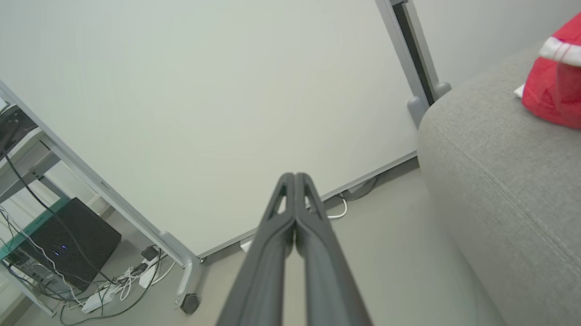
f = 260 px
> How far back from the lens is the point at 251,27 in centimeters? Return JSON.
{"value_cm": 62.5}
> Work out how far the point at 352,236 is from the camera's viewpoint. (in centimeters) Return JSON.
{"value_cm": 75.9}
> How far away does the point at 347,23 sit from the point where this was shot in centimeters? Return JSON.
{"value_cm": 61.5}
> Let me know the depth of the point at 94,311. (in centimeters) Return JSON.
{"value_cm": 130.5}
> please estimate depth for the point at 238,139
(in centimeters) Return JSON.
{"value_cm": 76.8}
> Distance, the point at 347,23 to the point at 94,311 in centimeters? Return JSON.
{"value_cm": 175.3}
